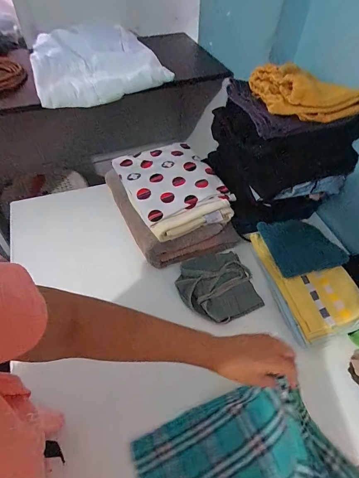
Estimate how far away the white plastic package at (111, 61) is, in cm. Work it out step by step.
Endpoints: (38, 97), (173, 72)
True span ≈ 33.7 cm
Apparent span = √((173 - 38)² + (97 - 72)²) = 137 px
Focal length ≈ 310 px
Depth = focal length × true span / apparent span = 310 × 33.7 / 137 = 76.3 cm
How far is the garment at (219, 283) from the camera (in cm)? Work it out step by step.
Endpoints: (183, 302), (250, 272)
True span ≈ 16.4 cm
Apparent span = √((250 - 183)² + (302 - 272)²) = 73 px
Depth = focal length × true span / apparent span = 310 × 16.4 / 73 = 69.6 cm
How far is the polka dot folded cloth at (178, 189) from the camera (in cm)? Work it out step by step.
Endpoints: (112, 161), (229, 199)
True span ≈ 29.9 cm
Apparent span = √((229 - 112)² + (199 - 161)²) = 123 px
Depth = focal length × true span / apparent span = 310 × 29.9 / 123 = 75.4 cm
